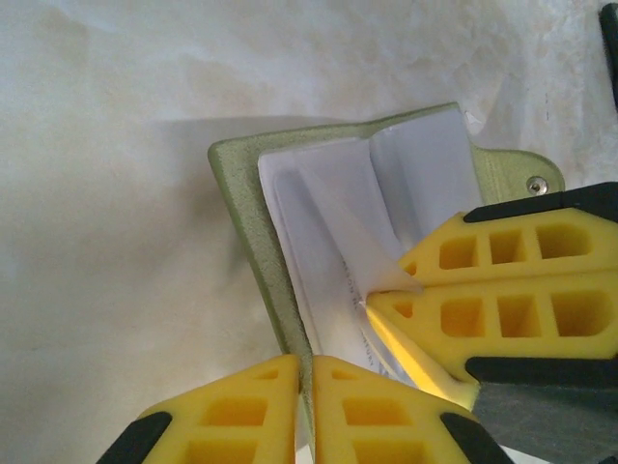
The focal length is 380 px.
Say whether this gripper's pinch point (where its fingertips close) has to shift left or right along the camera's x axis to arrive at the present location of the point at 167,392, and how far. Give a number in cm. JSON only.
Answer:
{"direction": "left", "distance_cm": 3.6}

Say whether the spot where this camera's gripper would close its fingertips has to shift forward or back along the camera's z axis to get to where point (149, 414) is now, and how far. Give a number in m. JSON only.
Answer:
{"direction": "back", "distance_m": 0.031}

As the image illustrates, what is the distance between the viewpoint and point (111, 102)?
0.318 ft

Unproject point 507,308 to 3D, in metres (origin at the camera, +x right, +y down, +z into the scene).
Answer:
(0.048, 0.017, 0.089)

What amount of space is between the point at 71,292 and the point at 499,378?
0.316ft

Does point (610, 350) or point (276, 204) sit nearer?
point (610, 350)

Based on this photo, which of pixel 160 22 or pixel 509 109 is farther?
pixel 509 109

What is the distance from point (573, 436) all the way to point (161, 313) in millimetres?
101

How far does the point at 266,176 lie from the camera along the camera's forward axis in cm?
10.4

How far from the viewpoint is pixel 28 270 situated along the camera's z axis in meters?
0.084

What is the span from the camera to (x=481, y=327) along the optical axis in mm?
89

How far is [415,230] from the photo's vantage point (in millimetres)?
150

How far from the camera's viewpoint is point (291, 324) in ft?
0.353

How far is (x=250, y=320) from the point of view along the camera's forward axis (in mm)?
116

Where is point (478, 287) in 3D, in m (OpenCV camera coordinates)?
(0.043, 0.013, 0.093)

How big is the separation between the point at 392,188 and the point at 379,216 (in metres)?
0.013

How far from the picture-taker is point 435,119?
169 mm

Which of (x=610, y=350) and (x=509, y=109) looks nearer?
(x=610, y=350)

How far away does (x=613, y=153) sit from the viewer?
0.375 metres

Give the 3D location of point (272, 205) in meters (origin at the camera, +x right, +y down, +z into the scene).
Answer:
(-0.008, -0.008, 0.104)

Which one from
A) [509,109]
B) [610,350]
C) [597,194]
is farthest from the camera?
[509,109]

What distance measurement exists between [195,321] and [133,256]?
2.4 centimetres

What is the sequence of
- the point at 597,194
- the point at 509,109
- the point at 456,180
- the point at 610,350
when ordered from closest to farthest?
the point at 610,350
the point at 597,194
the point at 456,180
the point at 509,109

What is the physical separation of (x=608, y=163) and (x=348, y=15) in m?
0.348

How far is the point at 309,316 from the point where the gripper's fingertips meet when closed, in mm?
19

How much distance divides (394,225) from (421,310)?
0.182ft

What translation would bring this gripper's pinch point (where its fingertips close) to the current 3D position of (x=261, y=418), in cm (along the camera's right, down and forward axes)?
(-0.8, -0.1, -2.5)
